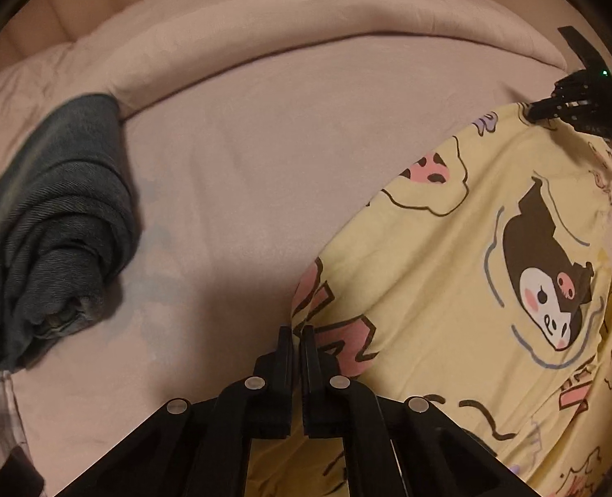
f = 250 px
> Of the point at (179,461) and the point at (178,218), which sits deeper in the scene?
the point at (178,218)
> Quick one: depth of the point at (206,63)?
0.231 m
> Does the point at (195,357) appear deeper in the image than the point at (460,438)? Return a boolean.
true
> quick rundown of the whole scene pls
A black gripper at the bottom is at the edge of a yellow cloth with cartoon prints, spread over a pinkish surface. A second black gripper is at the cloth's far end in the upper right. A dark blue-grey denim bundle sits on the left.
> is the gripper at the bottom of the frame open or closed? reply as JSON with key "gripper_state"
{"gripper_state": "closed"}
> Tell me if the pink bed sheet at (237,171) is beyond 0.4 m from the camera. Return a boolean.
false
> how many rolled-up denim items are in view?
There is one rolled-up denim item, on the left.
